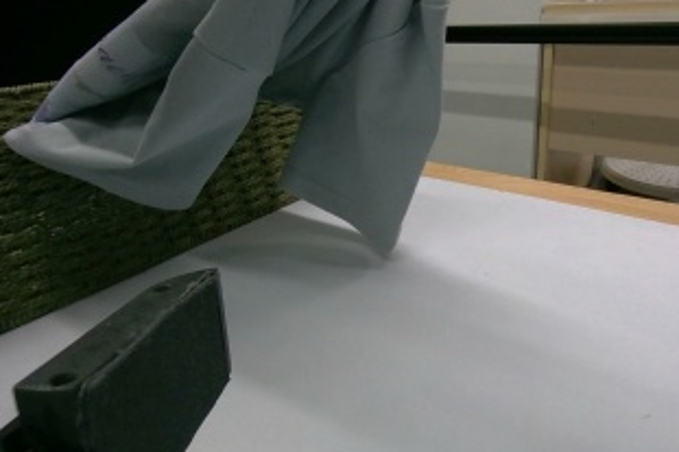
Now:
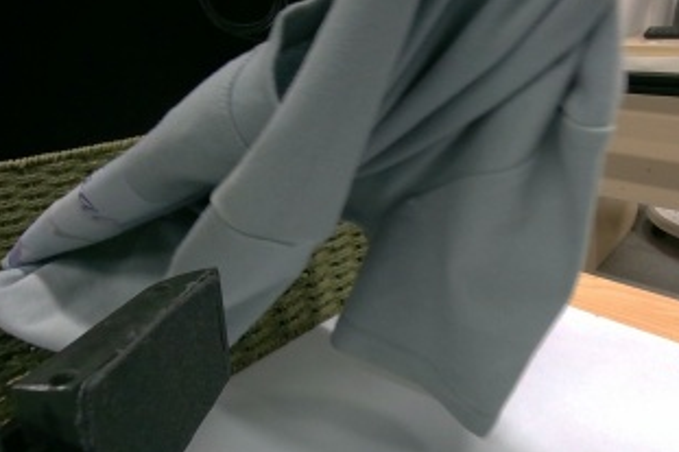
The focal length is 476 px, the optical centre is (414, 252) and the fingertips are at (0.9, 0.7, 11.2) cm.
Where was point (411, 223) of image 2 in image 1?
[333, 92]
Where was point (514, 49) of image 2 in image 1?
out of view
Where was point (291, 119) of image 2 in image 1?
out of view
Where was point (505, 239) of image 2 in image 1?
[392, 92]
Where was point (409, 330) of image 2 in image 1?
[333, 173]
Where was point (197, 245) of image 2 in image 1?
[183, 66]
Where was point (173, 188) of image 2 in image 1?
[167, 40]
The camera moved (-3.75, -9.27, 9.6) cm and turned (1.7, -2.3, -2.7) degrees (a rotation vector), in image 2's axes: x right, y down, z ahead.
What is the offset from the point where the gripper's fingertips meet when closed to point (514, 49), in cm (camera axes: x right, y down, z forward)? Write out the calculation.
In image 1: out of view, so can't triangulate
Depth by eye ≈ 15.3 cm
Right of the camera = (x - centre x) * depth / focal length = (514 - 414) * 15.3 / 476 = 3.2 cm
Down from the camera = (y - centre y) * depth / focal length = (49 - 252) * 15.3 / 476 = -6.5 cm
Offset = (right, down, depth) - fingertips = (3.2, -6.5, 15.3) - (0.9, 0.7, 11.2) = (2.3, -7.2, 4.1) cm
Between the fingers? no
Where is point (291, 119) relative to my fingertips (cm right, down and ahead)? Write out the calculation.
In image 1: out of view, so can't triangulate
Depth by eye ≈ 13.7 cm
Right of the camera = (x - centre x) * depth / focal length = (291 - 414) * 13.7 / 476 = -3.5 cm
Down from the camera = (y - centre y) * depth / focal length = (119 - 252) * 13.7 / 476 = -3.8 cm
Offset = (right, down, depth) - fingertips = (-3.5, -3.8, 13.7) - (0.9, 0.7, 11.2) = (-4.4, -4.5, 2.5) cm
Between the fingers? no
